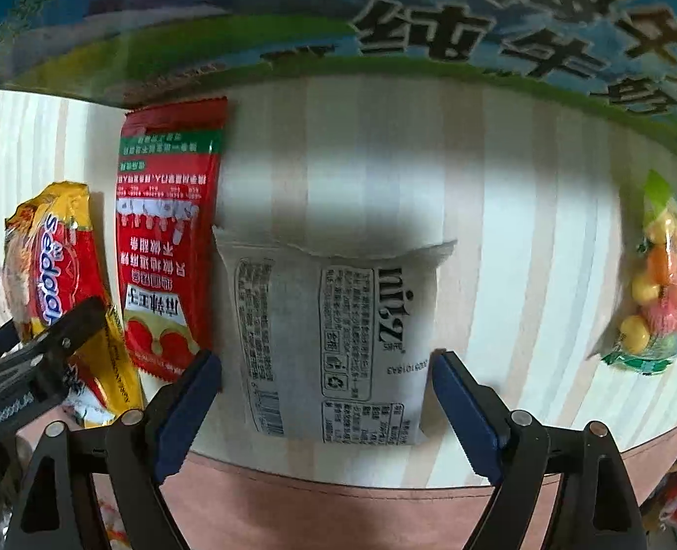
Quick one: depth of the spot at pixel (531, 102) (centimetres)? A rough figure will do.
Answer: 9
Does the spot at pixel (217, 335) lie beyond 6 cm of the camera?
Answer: yes
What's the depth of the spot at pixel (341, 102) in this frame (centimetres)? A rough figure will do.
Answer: 10
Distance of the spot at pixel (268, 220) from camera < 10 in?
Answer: yes
